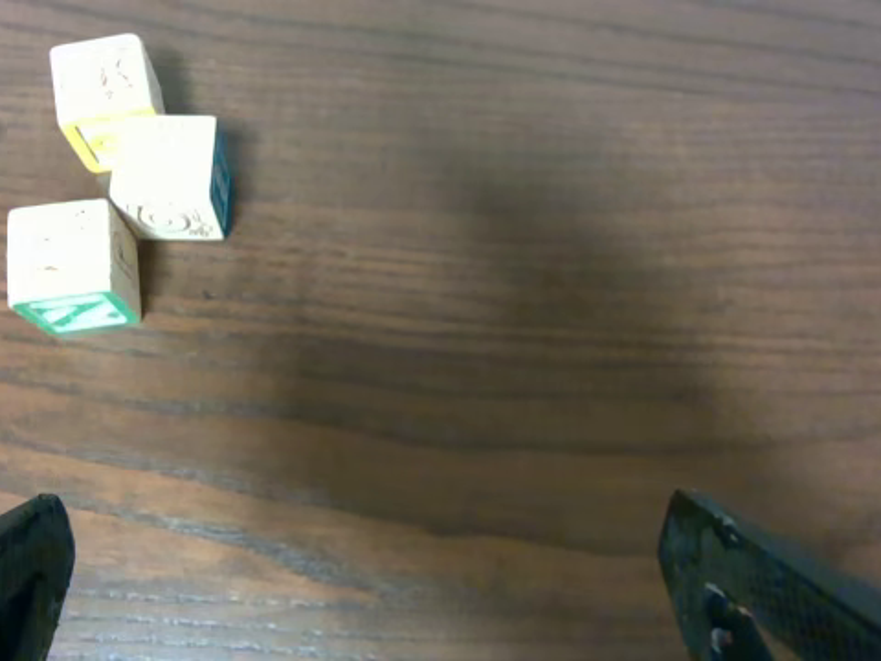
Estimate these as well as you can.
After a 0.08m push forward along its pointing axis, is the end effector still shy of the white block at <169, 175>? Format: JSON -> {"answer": true}
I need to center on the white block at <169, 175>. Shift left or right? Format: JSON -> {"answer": "left"}
